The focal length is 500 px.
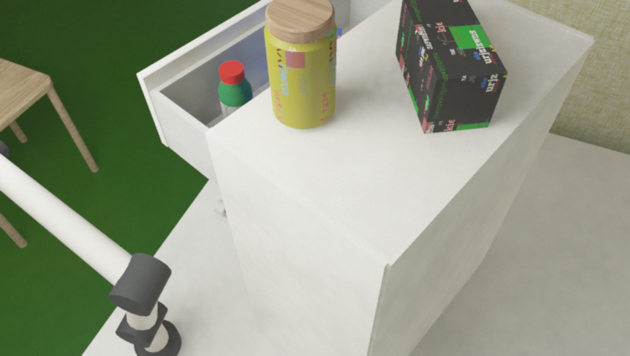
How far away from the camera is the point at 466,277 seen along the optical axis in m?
0.971

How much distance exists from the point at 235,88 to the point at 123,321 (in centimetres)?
45.2

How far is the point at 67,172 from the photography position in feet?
6.504

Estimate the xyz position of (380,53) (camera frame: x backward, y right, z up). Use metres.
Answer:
(-0.592, 0.078, 0.148)

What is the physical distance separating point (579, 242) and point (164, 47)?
6.822ft

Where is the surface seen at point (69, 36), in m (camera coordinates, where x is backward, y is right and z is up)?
(-2.536, -1.247, 0.719)

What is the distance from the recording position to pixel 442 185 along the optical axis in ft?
1.538

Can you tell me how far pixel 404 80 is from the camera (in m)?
0.561

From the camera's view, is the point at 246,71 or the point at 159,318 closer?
the point at 246,71

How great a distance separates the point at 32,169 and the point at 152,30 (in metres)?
0.969

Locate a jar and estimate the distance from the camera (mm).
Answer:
(301, 61), 440 mm

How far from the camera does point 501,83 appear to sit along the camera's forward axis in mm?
466

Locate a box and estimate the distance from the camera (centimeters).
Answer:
(448, 65), 46.4 centimeters

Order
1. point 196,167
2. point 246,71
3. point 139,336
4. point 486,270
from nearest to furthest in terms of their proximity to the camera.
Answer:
point 196,167
point 246,71
point 139,336
point 486,270

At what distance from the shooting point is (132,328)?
0.803 metres

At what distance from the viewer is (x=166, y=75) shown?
0.613m

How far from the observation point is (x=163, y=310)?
2.766 ft

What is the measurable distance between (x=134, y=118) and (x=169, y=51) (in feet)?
1.530

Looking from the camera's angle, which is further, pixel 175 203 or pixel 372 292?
pixel 175 203
